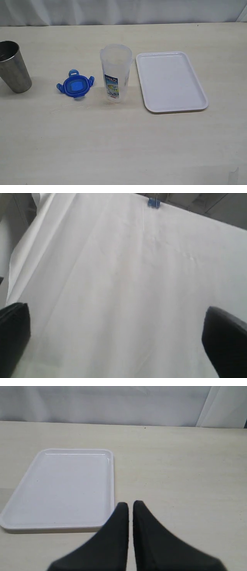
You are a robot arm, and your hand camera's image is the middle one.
how far is it the hanging white sheet seen at <125, 273> to pixel <111, 251> 0.106 m.
the hanging white sheet seen at <125, 273> or the blue clip seen at <154, 203> nearer to camera The hanging white sheet.
Tell me whether pixel <59, 323> is closer to the camera than pixel <111, 251>. Return a boolean. True
is pixel <65, 260> closer than 0.6 m to the camera
Return a boolean. False
Is pixel <189, 226> at less than 2 m from the camera? Return a boolean. True
What is the true 3D distance from the blue clip seen at <154, 203> to pixel <65, 260>? 0.557 m.
What's the range from the camera to pixel <207, 373>? 0.776 m.
Where along the depth axis is pixel <97, 281>, counting from the camera? 0.769 m.
